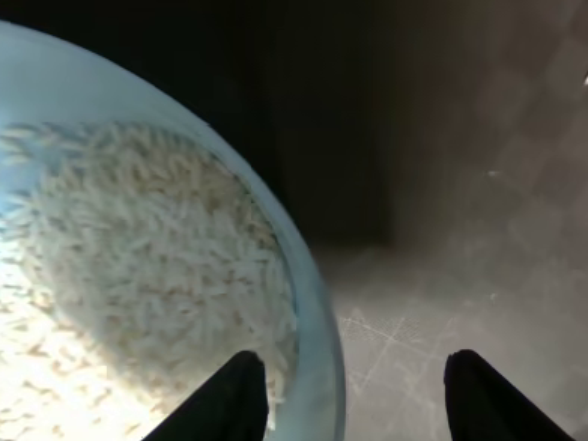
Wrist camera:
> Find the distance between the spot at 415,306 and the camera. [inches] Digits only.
5.2
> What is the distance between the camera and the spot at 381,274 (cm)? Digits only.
12.9
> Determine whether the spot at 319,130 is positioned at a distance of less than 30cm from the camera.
Yes.
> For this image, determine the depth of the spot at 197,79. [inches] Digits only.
4.7
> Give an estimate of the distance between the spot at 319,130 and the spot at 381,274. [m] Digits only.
0.041
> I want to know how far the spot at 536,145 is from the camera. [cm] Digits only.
11.8
